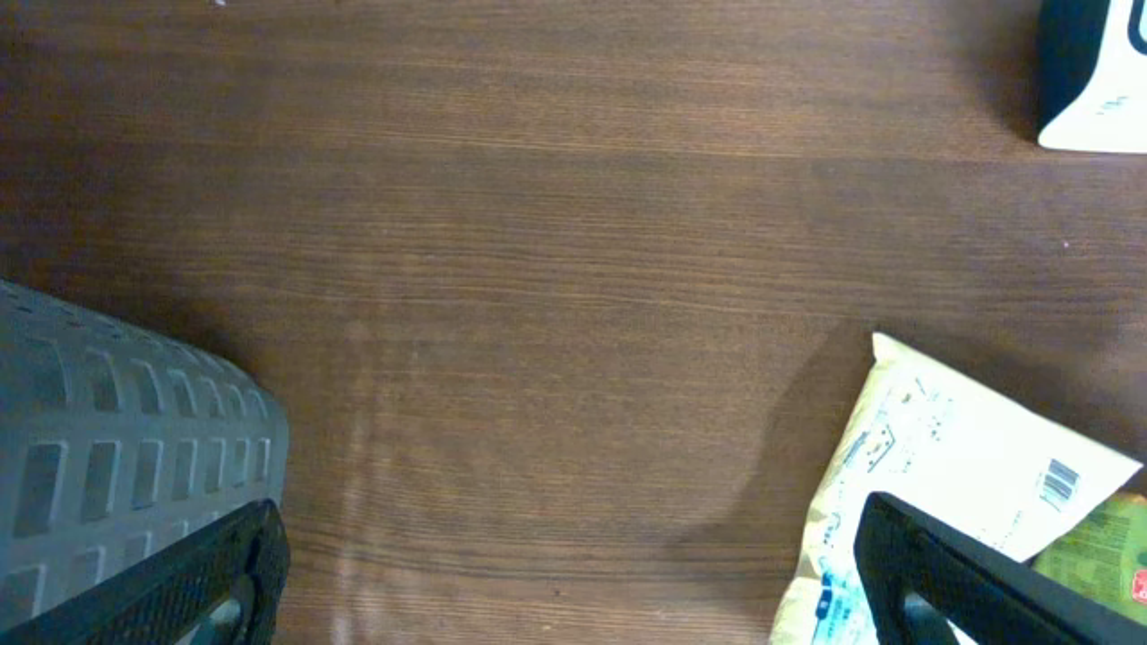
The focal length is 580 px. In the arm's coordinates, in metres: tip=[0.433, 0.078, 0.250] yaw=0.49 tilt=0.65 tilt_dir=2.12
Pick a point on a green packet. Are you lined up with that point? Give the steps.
Green packet: at (1094, 561)
Where the gripper would land if lowered straight down: (594, 463)
Error right in the picture ~ 0.248 m
Error up in the picture ~ -0.044 m
Picture right, in the arm's axes = (cos(yaw), sin(yaw)) = (cos(0.49), sin(0.49)) = (0.882, 0.471)
Picture up, in the arm's axes = (-sin(yaw), cos(yaw)) = (-0.471, 0.882)
Move = error right * picture right + error up * picture up = 0.248 * (0.882, 0.471) + (-0.044) * (-0.471, 0.882) = (0.239, 0.078) m
New position = tip + move = (0.433, 0.078) + (0.239, 0.078) = (0.672, 0.156) m
Distance to move = sqrt(0.239**2 + 0.078**2) = 0.251 m
Lined up (within 0.02 m)? 0.251 >= 0.02, so no
